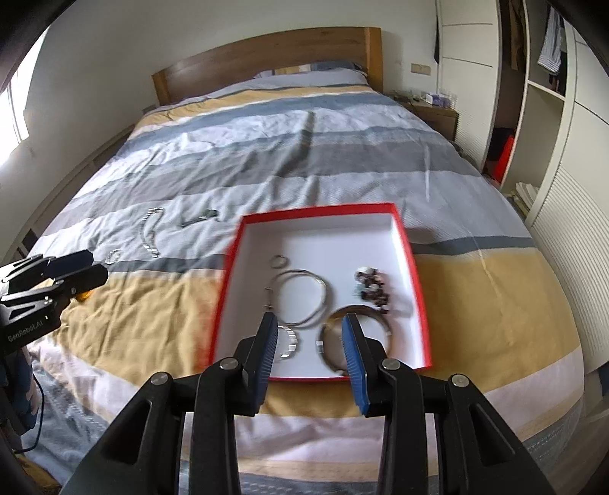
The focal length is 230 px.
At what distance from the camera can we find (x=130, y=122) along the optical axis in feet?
4.980

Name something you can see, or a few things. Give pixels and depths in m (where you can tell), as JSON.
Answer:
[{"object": "red box", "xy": [415, 289], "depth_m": 0.215}, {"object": "silver link bracelet", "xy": [290, 340]}, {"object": "dark bangle", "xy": [385, 324]}, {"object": "small ring", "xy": [279, 261]}, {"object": "large thin hoop", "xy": [300, 300]}]

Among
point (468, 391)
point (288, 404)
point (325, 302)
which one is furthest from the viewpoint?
point (325, 302)

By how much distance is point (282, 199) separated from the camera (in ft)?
1.231

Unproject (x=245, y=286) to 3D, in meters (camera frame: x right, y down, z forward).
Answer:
(-0.079, 0.034, 0.281)

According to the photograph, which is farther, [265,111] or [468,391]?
[265,111]

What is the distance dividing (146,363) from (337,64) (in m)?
1.825

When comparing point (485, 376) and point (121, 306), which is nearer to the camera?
point (485, 376)

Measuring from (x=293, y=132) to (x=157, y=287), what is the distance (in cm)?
53.8

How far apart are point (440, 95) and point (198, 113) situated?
166.6cm

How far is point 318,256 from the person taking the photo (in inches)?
11.59

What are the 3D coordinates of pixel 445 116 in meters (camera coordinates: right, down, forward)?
(0.946, -0.995, 1.208)

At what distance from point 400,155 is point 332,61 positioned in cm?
142.2

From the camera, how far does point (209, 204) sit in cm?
40.6

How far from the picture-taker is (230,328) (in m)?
0.242

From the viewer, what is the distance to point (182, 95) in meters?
1.390

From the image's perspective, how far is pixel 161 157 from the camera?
2.260 feet

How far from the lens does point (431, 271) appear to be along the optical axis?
10.10 inches
